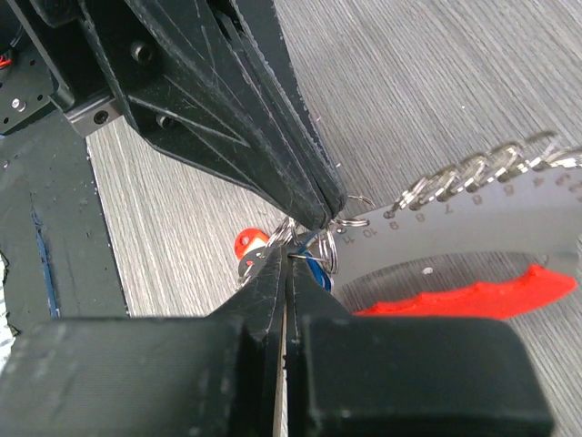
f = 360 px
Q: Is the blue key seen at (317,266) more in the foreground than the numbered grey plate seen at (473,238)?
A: Yes.
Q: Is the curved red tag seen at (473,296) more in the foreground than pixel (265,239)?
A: Yes.
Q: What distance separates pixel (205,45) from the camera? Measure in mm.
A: 93mm.
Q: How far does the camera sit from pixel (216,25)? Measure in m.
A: 0.094m.
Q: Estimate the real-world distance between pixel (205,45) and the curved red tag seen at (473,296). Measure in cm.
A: 16.0cm.
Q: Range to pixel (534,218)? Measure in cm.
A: 16.0cm.
